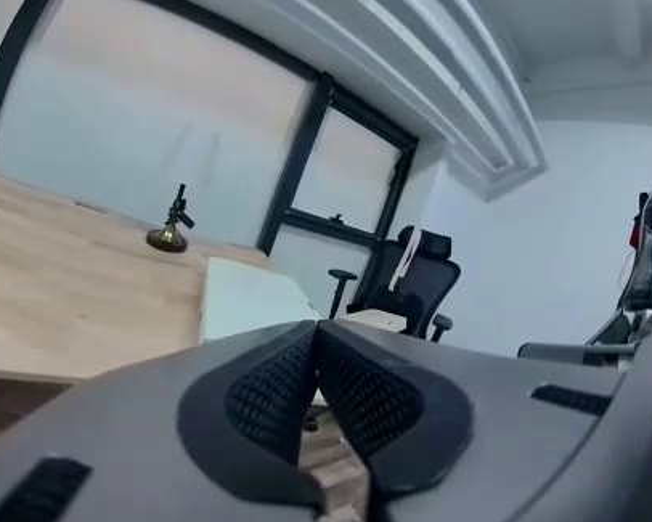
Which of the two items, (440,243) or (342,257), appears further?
(342,257)

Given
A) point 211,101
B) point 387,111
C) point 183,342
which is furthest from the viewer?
point 387,111

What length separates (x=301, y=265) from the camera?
1.565m

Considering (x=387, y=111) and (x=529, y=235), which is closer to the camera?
(x=387, y=111)

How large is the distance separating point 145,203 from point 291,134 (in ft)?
2.811

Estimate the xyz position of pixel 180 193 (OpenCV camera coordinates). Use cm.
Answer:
(-42.6, -18.3, 61.9)

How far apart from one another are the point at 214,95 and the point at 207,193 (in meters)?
0.504

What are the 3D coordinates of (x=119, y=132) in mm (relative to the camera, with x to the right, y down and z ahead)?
(-957, -544, 790)

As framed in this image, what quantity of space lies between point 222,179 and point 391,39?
3.818 ft

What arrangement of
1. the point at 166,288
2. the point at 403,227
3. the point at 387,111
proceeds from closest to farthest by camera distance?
the point at 166,288, the point at 387,111, the point at 403,227

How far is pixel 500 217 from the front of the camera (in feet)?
6.303

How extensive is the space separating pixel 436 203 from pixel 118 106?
6.357 ft

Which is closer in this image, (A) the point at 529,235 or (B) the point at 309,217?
(B) the point at 309,217

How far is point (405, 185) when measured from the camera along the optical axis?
168.5cm

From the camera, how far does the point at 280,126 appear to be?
1166 mm

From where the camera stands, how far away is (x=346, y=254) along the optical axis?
173.1cm

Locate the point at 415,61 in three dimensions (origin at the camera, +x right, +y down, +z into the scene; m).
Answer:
(0.526, -1.088, 1.028)

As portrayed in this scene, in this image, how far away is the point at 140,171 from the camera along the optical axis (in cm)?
91.1

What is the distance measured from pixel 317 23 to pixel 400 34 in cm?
43.7

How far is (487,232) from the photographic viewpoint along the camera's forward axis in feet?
6.570

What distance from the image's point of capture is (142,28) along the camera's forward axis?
2.026 feet

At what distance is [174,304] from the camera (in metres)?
0.432

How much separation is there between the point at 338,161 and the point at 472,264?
1589 mm
